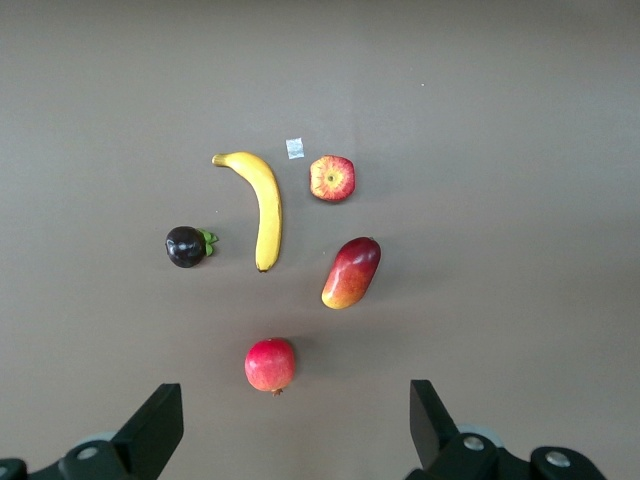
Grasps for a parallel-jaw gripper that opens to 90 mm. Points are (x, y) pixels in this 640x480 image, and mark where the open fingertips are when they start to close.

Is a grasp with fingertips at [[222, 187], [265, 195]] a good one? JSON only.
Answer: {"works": false, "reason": "finger_hits_object"}

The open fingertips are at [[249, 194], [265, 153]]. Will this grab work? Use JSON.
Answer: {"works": true}

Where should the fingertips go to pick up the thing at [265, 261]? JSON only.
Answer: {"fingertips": [[254, 208], [287, 194]]}

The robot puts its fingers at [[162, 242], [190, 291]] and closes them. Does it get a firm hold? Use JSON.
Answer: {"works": false, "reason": "slips"}

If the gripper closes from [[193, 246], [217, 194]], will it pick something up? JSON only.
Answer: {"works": false, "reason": "finger_hits_object"}

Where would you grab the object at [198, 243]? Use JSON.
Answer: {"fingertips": [[178, 219], [201, 269]]}

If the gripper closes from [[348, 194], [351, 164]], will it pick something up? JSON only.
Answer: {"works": false, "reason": "too_narrow"}

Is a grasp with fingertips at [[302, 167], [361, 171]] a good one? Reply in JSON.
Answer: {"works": true}

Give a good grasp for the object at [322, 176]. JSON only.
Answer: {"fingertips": [[304, 179], [360, 179]]}

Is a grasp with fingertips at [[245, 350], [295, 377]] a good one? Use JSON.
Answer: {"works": true}

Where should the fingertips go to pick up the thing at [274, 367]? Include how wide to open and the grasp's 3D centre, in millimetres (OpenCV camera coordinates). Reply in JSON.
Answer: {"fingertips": [[243, 355], [298, 370]], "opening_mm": 90, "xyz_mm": [-81, 185, 603]}

